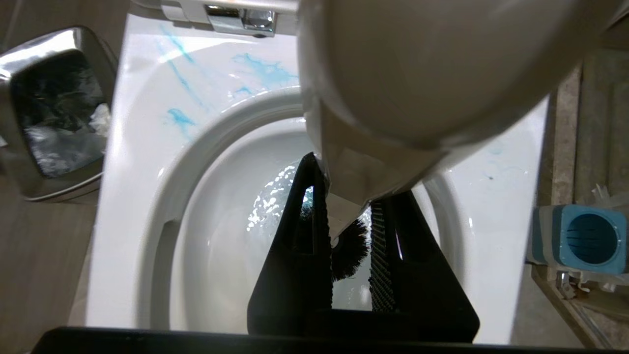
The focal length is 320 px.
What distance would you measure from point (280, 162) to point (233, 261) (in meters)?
0.138

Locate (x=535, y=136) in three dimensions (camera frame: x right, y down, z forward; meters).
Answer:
(0.199, -0.036, 0.286)

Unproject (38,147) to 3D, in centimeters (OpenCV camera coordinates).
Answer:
(-39.0, -4.0, 44.0)

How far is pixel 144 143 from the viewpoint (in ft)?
0.949

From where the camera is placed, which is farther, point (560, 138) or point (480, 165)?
point (560, 138)

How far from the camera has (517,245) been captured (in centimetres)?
27.7

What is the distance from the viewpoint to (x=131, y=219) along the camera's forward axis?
282 millimetres

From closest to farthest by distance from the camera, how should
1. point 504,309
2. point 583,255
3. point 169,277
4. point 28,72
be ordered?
point 504,309
point 169,277
point 28,72
point 583,255

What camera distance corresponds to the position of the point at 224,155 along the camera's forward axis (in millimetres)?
348

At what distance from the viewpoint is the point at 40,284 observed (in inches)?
23.44

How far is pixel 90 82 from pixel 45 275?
0.385 m

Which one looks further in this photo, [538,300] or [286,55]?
[538,300]

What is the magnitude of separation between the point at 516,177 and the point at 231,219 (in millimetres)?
311

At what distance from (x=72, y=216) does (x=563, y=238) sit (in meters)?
0.915

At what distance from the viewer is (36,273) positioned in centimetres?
58.5

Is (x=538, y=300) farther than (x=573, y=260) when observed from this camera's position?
Yes

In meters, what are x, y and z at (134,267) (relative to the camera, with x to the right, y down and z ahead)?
(-0.160, 0.080, 0.277)

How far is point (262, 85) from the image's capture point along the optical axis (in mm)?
291

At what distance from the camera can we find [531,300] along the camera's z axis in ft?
2.166

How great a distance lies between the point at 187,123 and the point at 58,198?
268 mm

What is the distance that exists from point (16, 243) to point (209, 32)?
21.39 inches

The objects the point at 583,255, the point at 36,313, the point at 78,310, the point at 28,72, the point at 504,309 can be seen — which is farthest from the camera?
the point at 78,310

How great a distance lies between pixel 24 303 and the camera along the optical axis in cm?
57.1
